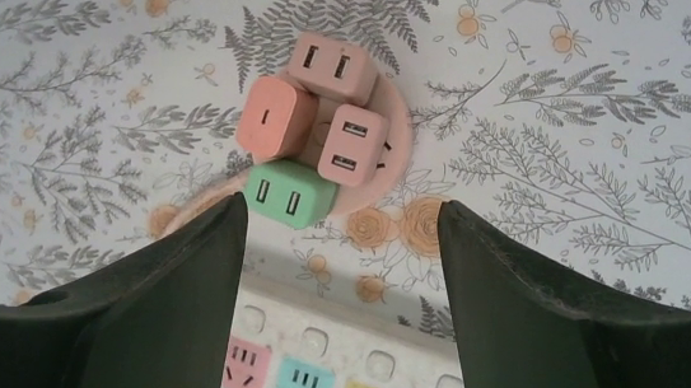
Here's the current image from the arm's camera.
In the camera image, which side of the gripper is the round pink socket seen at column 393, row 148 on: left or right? Right.
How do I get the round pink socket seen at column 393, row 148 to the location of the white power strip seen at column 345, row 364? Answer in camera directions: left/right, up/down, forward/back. 1.1 in left, 5.1 in down, 0.0 in back.
